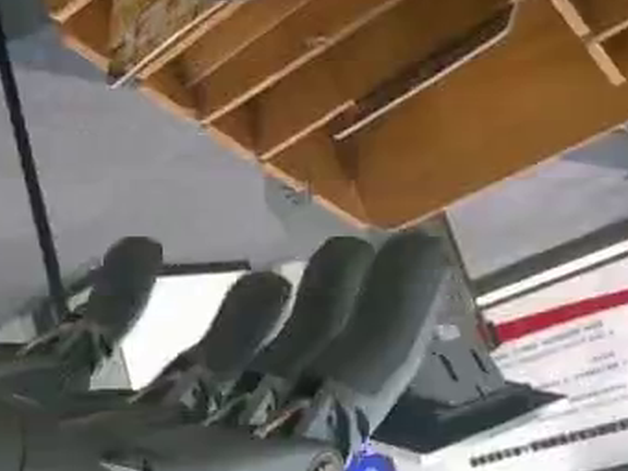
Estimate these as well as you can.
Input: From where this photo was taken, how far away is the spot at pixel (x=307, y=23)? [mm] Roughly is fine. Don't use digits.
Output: two hundred twenty-three millimetres
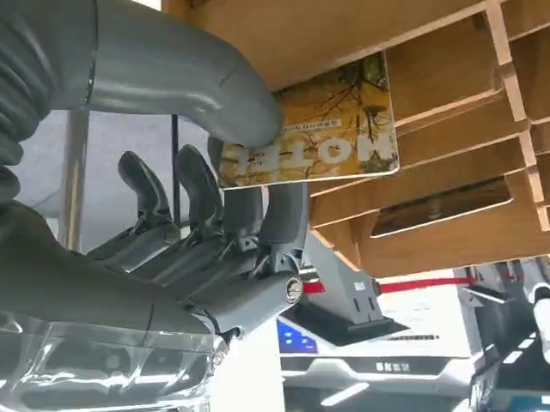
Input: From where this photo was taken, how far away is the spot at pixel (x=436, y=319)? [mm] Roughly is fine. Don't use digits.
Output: six thousand six hundred seventy-seven millimetres
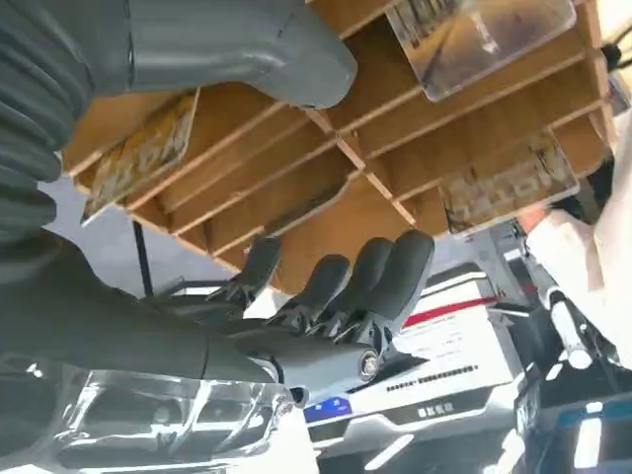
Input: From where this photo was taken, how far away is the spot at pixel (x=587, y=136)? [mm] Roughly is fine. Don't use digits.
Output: one hundred ninety-seven millimetres
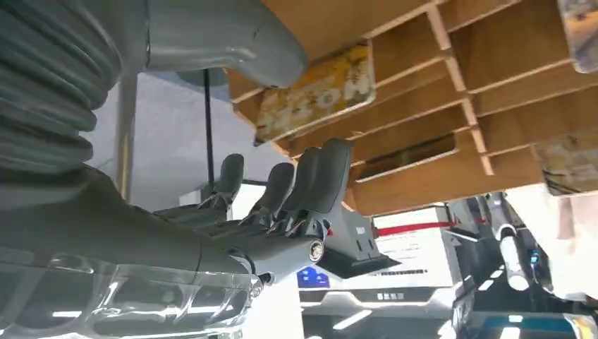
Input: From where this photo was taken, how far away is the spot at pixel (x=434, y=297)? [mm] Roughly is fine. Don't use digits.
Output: six thousand five hundred twenty-seven millimetres
